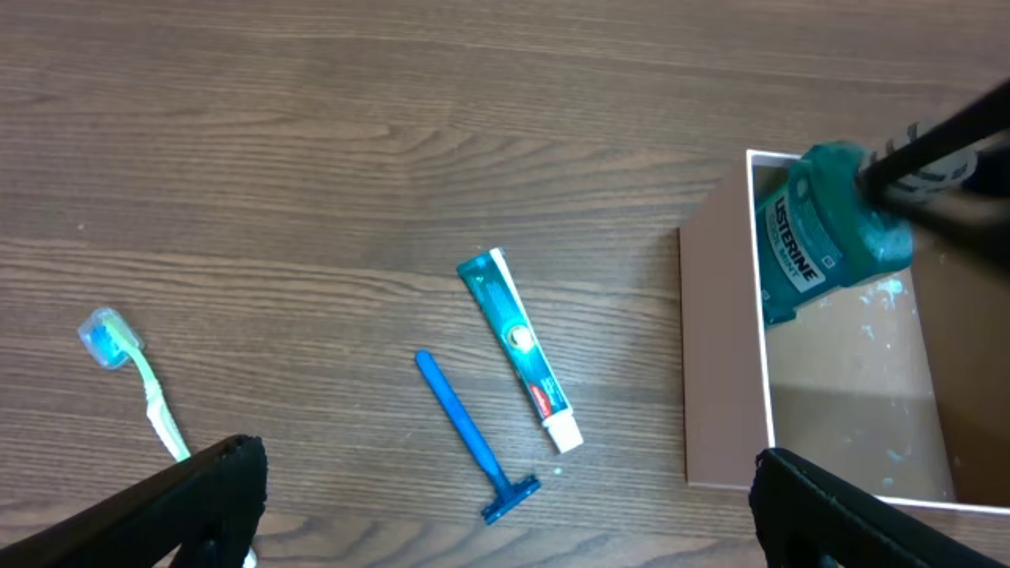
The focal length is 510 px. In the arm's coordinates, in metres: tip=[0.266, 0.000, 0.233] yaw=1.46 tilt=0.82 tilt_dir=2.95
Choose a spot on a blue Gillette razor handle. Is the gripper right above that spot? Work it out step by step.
Blue Gillette razor handle: at (516, 491)
Going straight down, the gripper lands at: (472, 474)
Error right in the picture ~ 0.027 m
Error up in the picture ~ -0.010 m
Picture right, in the arm's axes = (cos(yaw), sin(yaw)) = (cos(1.46), sin(1.46)) = (0.111, 0.994)
Picture up, in the arm's axes = (-sin(yaw), cos(yaw)) = (-0.994, 0.111)
Move = error right * picture right + error up * picture up = 0.027 * (0.111, 0.994) + (-0.010) * (-0.994, 0.111) = (0.013, 0.026) m
New position = tip + move = (0.266, 0.000) + (0.013, 0.026) = (0.279, 0.026) m
Distance to move = sqrt(0.013**2 + 0.026**2) = 0.029 m
Lined up (within 0.02 m)? 0.029 >= 0.02, so no
